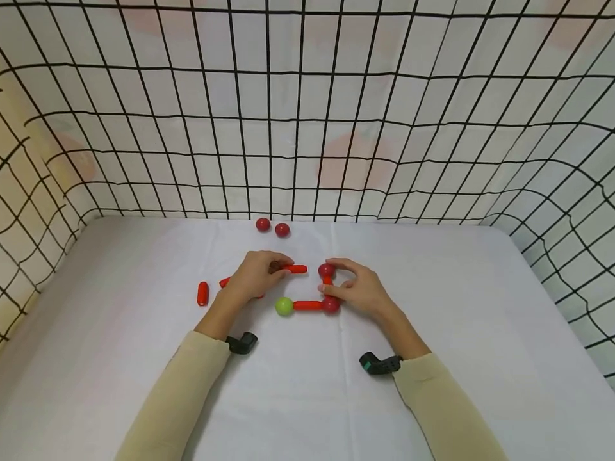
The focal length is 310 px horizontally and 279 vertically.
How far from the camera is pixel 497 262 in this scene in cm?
71.3

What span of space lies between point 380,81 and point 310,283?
42.4 cm

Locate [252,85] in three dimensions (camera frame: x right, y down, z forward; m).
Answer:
(-0.091, -0.267, 0.506)

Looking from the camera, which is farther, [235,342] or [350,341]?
[350,341]

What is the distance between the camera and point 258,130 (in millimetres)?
574

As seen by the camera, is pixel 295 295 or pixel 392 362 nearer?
pixel 392 362

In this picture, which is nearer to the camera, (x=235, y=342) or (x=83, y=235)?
(x=235, y=342)

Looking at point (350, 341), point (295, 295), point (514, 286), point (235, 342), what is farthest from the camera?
point (514, 286)

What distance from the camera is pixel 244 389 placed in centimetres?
46.4

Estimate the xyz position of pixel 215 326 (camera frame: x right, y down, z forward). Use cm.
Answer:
(-14.0, 16.2, 45.9)

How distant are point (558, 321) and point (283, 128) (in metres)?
0.65

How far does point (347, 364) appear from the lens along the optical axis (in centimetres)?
51.5

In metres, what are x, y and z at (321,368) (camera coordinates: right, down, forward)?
(0.022, 0.251, 0.507)

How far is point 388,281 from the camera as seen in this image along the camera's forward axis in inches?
25.89

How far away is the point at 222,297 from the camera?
492 mm

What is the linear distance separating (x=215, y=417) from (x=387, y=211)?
55.7 centimetres

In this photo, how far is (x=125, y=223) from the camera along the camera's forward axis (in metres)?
0.70

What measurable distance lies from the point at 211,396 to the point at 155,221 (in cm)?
45.8

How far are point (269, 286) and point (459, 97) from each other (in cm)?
48.2

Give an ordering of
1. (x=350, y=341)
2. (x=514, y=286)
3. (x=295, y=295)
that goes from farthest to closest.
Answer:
(x=514, y=286), (x=295, y=295), (x=350, y=341)

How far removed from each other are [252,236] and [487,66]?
1.771ft

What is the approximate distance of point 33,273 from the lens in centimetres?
52.3

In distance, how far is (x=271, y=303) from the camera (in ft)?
1.93
